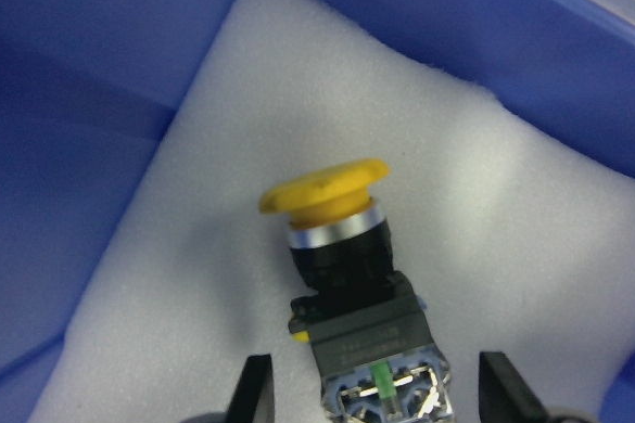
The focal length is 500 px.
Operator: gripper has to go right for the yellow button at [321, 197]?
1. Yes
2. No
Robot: 2. No
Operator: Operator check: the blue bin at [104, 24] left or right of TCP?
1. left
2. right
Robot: 1. left
